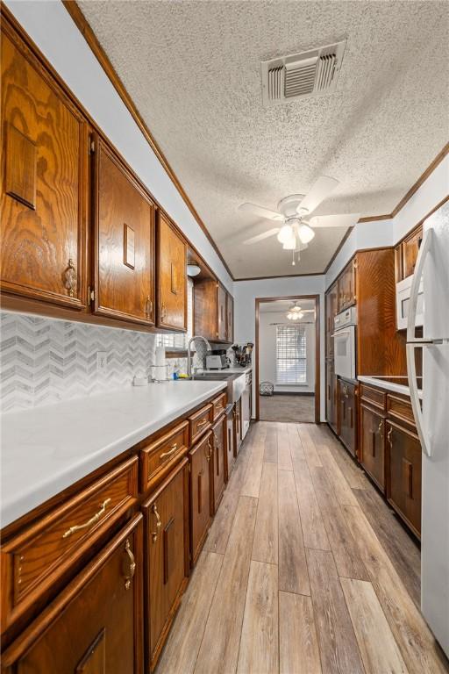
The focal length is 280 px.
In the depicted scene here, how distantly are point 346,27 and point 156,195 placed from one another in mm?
1187

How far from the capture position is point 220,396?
2.04 meters

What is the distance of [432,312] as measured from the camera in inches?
45.6

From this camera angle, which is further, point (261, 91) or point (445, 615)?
point (261, 91)

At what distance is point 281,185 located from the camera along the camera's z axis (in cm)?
219

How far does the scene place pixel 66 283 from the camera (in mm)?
974

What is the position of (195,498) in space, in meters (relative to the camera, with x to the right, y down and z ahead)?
(-0.15, 0.83, 1.43)

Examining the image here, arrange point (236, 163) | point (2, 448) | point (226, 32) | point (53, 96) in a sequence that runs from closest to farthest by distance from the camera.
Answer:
point (2, 448) < point (53, 96) < point (226, 32) < point (236, 163)

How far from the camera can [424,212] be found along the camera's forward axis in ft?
7.02

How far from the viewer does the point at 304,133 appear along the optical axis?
5.42 ft

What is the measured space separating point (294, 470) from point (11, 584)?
2.63 m

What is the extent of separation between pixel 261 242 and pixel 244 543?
9.59ft

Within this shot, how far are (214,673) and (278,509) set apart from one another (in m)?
1.13

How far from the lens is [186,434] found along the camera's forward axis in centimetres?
132

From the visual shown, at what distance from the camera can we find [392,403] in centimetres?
199

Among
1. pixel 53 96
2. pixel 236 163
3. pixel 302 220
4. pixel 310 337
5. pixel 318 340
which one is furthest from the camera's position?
pixel 310 337

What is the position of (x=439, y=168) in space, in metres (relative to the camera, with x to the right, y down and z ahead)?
(1.49, -1.16, 1.92)

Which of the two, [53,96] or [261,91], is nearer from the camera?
[53,96]

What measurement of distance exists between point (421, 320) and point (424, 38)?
1.62 meters

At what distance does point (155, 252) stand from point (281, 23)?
1.15m

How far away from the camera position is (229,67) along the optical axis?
1253 millimetres

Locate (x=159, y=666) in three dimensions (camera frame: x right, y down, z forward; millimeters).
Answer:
(-240, 1209, 1019)

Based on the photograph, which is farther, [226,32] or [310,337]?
[310,337]
